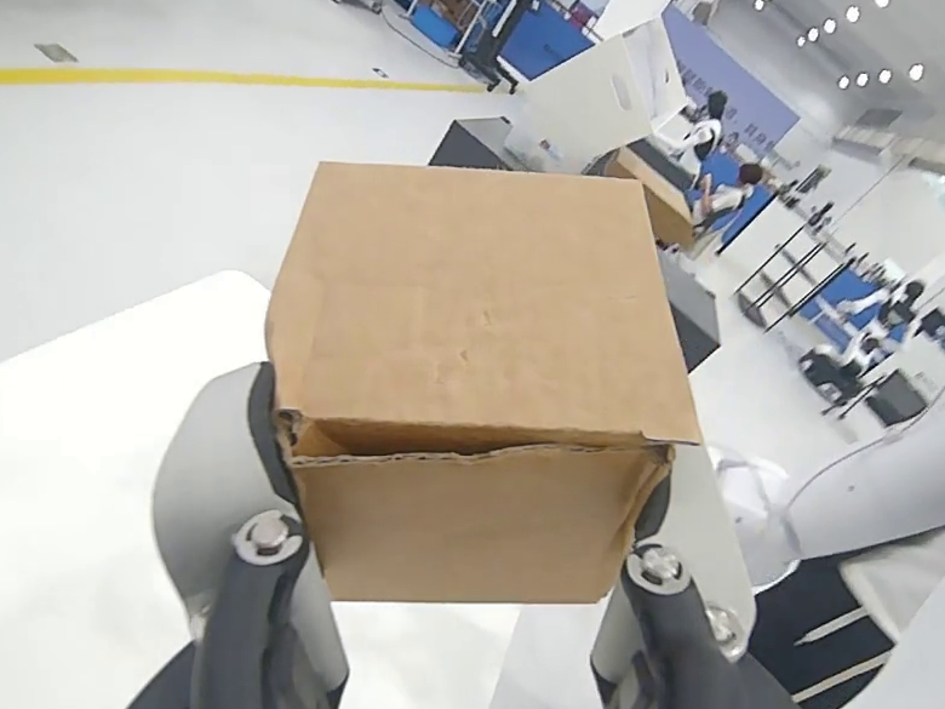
[request] How broad is the carton at 474,337?
[reply] Side to side, the width of the carton at 474,337 is about 7.3 cm.
[request] For this image, determine the depth of the carton at 474,337.
[reply] The distance between the lens and the carton at 474,337 is 10.5 cm.
